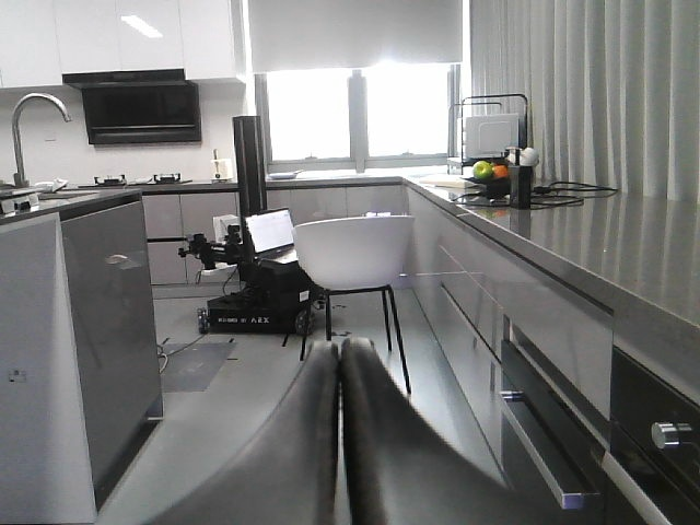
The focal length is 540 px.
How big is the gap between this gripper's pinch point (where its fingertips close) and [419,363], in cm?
259.3

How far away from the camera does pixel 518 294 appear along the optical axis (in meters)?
1.313

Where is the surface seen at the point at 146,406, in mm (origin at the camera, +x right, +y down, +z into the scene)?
(-720, 636, 2042)

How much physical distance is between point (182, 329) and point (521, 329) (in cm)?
245.6

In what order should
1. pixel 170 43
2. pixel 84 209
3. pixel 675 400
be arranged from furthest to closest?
pixel 170 43 > pixel 84 209 > pixel 675 400

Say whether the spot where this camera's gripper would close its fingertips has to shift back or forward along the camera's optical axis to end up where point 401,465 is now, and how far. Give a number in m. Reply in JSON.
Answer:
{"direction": "back", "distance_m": 0.051}

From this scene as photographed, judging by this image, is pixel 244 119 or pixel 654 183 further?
pixel 244 119

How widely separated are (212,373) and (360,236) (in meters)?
1.012

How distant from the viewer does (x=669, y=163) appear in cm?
161.9

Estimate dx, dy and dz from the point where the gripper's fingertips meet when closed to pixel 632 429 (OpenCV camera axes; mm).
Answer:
(430, 251, 675)

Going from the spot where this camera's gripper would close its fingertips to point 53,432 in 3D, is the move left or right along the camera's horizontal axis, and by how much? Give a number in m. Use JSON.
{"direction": "left", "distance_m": 0.809}

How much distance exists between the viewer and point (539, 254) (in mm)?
1108

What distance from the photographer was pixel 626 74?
1738 mm

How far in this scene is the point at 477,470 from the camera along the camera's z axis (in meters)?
0.069

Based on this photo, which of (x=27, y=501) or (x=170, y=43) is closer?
(x=27, y=501)

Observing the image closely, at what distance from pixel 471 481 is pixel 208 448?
6.756ft

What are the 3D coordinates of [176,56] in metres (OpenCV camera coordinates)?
(-1.252, -1.408, 4.227)

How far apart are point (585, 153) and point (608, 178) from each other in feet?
0.512

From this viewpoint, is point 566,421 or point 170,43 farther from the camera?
point 170,43

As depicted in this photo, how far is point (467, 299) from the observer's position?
1.950 m

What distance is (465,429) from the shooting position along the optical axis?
2011 mm

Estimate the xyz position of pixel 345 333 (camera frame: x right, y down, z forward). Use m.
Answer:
(0.042, 0.558, 3.144)

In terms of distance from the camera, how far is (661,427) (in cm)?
70.3

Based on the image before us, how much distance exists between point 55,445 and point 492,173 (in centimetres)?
182.6

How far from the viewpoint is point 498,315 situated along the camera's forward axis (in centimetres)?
153.0

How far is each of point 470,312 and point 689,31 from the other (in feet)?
3.432

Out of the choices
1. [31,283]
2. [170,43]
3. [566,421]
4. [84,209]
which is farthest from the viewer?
[170,43]
